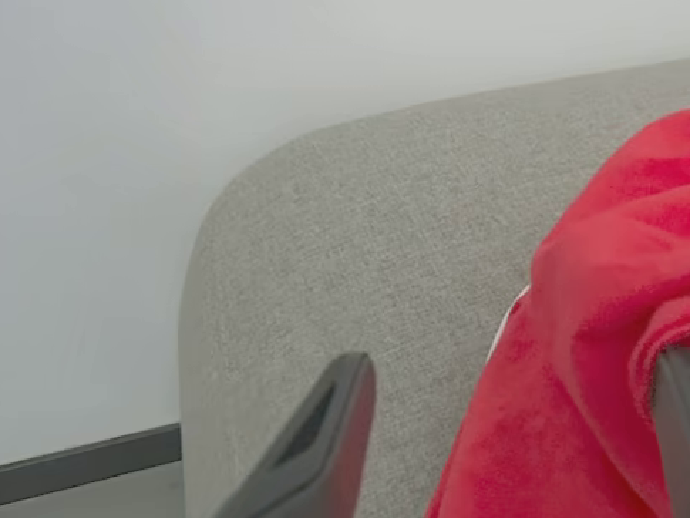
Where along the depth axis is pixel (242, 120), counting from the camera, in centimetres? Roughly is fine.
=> Maybe 45 centimetres.
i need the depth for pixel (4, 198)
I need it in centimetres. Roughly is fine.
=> Maybe 48 centimetres.
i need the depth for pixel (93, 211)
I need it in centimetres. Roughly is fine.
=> 49 centimetres, roughly.
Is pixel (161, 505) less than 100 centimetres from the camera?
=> yes
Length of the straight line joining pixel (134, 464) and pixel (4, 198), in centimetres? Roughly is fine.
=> Estimated: 23 centimetres.
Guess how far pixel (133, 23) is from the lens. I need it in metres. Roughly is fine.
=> The depth is 0.40 metres.
